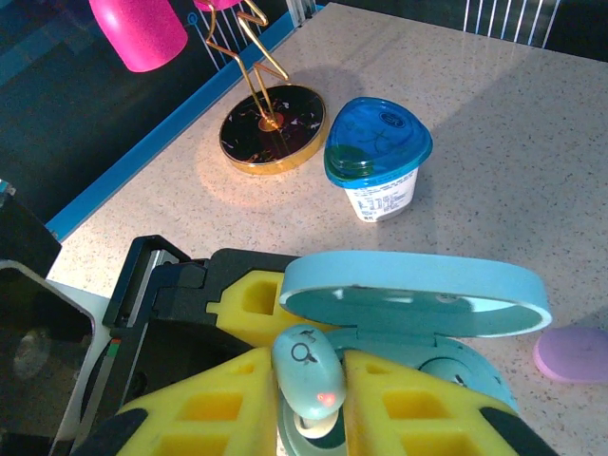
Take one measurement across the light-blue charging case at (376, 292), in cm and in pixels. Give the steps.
Physical size ≈ 5.8 cm
Edge pixels: (289, 265), (508, 335)
Size in pixels = √((508 − 289)² + (335 − 265)²) = 230 px
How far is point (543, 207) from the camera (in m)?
0.373
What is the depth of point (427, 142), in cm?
32.7
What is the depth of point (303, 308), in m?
0.099
